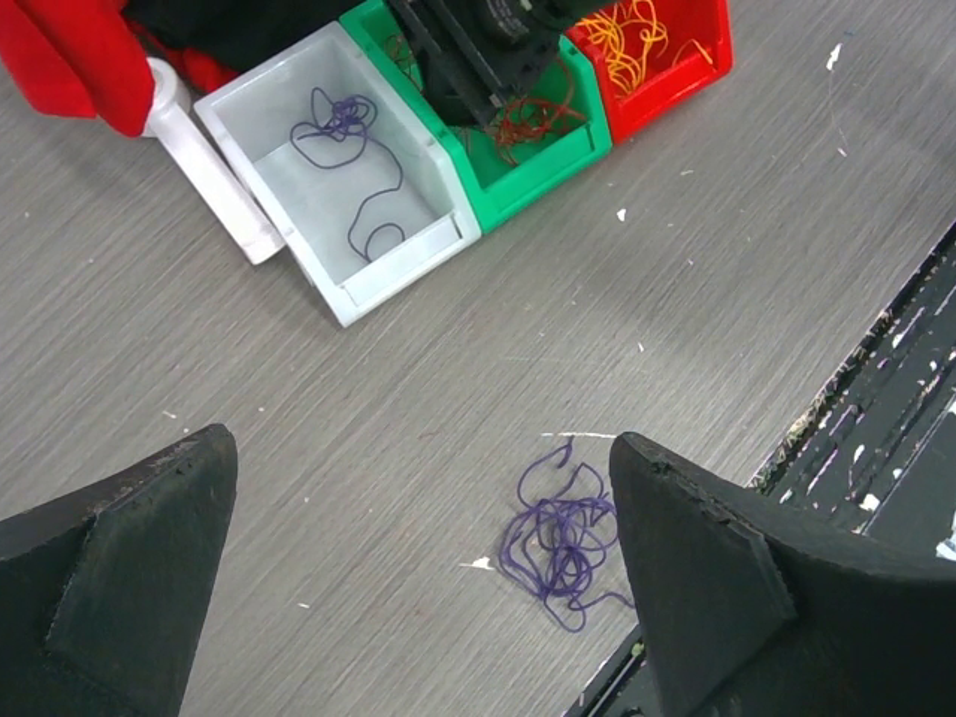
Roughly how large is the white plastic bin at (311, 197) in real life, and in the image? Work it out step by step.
Actual span ~ 18.4 cm
Edges: (268, 61), (420, 275)
Span in pixels = sqrt((420 - 268)**2 + (275 - 61)**2) = 262 px
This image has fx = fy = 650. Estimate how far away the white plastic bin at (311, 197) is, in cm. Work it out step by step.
Distance from the camera = focal length * actual span / span in pixels = 650 * 18.4 / 262 = 45.6 cm
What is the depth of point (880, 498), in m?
0.431
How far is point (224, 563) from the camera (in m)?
0.437
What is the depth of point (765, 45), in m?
0.534
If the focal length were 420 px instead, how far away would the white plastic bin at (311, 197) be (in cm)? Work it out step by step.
Distance from the camera = focal length * actual span / span in pixels = 420 * 18.4 / 262 = 29.5 cm
